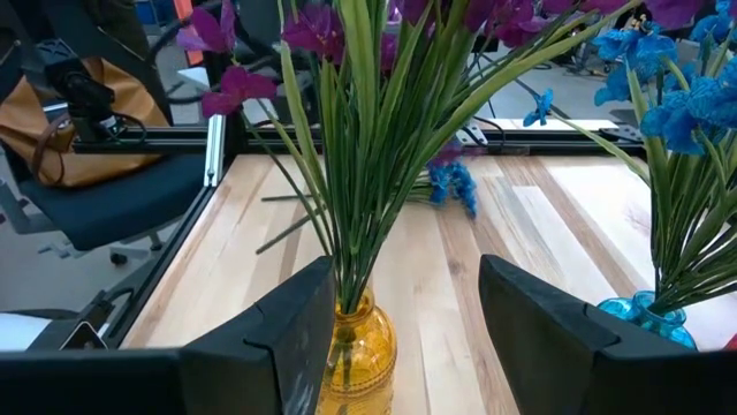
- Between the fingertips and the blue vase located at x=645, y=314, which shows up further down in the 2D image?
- In the 2D image, the blue vase located at x=645, y=314 appears further down.
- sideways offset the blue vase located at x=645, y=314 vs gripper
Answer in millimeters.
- 171 millimeters to the right or so.
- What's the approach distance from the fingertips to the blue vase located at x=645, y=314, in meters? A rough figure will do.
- 0.11 meters in the pointing direction.
